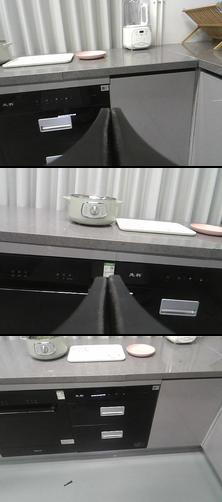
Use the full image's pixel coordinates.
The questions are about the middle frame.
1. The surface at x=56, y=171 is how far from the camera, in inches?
52.8 in.
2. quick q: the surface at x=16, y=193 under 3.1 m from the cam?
Yep.
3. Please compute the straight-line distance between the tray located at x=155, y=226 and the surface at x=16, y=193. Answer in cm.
94.0 cm.
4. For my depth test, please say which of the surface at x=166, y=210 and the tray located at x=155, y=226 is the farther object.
The surface at x=166, y=210.
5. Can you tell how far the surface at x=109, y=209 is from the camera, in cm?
99.3 cm.
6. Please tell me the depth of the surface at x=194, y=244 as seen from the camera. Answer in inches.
34.2 in.
